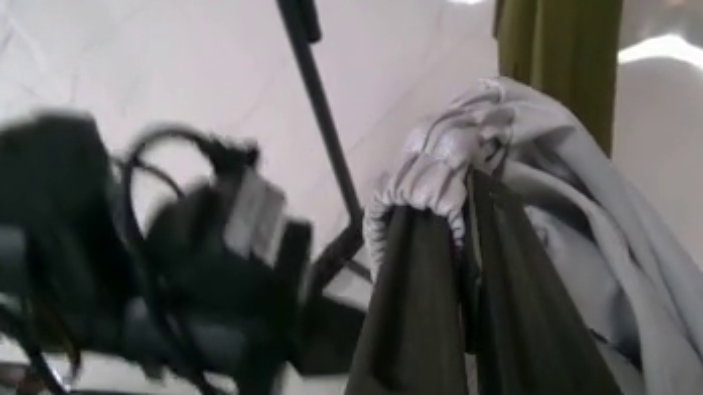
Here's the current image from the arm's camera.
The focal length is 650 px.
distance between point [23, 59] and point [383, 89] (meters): 0.98
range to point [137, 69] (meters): 1.65
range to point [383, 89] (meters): 1.44
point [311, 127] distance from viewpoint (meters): 1.41
